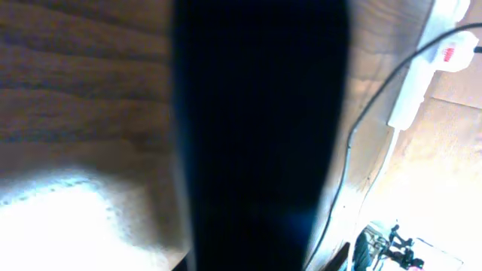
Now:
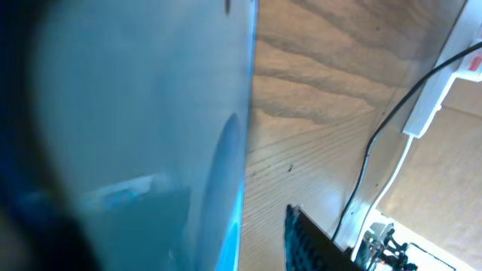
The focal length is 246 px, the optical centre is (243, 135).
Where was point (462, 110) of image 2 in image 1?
[451, 100]
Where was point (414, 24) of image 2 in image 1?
[379, 20]
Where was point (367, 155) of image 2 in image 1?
[348, 147]
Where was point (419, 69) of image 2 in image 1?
[394, 61]
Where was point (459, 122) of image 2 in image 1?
[448, 113]
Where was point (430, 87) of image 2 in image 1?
[410, 79]
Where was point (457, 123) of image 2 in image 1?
[447, 113]
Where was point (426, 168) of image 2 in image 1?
[421, 161]
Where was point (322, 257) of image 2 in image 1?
on the gripper
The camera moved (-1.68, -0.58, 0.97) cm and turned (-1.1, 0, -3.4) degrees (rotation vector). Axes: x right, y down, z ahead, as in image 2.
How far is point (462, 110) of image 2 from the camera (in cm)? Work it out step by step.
In image 1: (451, 100)
Lens distortion: small
Without the rotation = (451, 100) rotated by (1.1, 0, 3.4) degrees = (453, 108)
Shift in x = 453 − 462 = -9 px, too small to triangulate
Depth ≈ 64.3 cm
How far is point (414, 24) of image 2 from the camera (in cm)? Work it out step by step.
In image 1: (379, 20)
Lens distortion: small
Without the rotation = (379, 20) rotated by (1.1, 0, 3.4) degrees = (387, 23)
Shift in x = 387 − 414 = -27 px
Pixels from centre = 387 − 243 = 144 px
Depth = (focal length × move right − pixels from centre × move ahead) ÷ shift = (246 × (-1.68) − 144 × 0.97) ÷ (-27) = (-413.28 − 139.68) ÷ (-27) = -552.96 ÷ (-27) = 20.5 cm
